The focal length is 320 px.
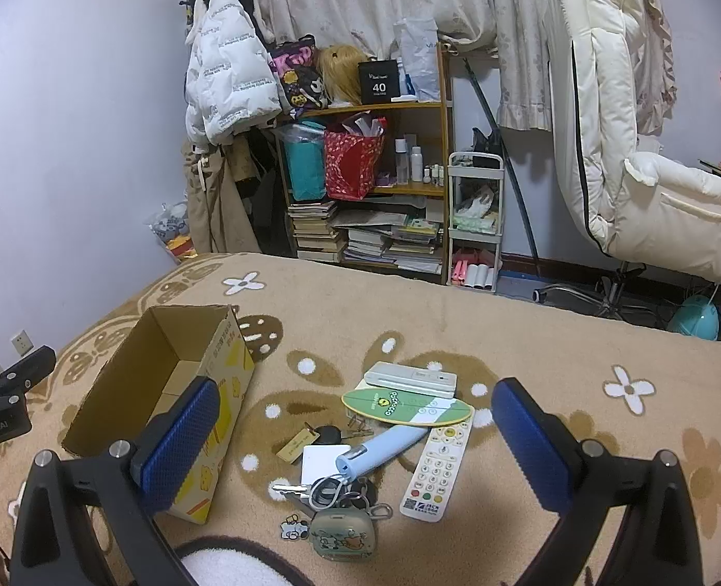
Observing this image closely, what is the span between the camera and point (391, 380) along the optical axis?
36.4 centimetres

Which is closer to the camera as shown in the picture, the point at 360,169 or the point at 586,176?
the point at 586,176

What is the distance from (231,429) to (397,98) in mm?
1089

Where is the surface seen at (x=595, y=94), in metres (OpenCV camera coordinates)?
(0.507, -0.420, 0.447)

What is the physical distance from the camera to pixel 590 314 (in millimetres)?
992

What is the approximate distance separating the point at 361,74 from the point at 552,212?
0.958 m

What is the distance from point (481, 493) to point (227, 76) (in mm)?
1203

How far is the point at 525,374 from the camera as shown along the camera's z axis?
1.228 feet

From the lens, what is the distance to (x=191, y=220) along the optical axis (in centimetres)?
127.5

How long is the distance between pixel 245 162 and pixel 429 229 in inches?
32.79

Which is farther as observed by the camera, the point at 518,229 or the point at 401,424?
the point at 518,229

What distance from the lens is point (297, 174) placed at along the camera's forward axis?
118.5 centimetres

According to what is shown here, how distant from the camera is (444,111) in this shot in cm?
92.4

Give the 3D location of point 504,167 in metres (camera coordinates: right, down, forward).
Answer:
(0.471, -0.409, 0.915)

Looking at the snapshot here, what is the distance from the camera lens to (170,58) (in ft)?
3.538

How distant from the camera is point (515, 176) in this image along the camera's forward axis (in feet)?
3.832

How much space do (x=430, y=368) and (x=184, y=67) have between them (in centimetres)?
178.8

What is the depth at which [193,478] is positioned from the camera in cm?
24.2

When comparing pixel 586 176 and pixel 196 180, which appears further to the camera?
pixel 196 180

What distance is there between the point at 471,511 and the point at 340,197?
3.526 ft

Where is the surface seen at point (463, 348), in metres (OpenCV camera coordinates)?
(0.146, 0.079, 0.437)

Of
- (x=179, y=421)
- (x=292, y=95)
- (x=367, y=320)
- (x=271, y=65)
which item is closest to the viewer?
(x=179, y=421)

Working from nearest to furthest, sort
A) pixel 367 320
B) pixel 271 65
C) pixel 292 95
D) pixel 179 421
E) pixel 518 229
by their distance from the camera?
pixel 179 421, pixel 367 320, pixel 271 65, pixel 292 95, pixel 518 229
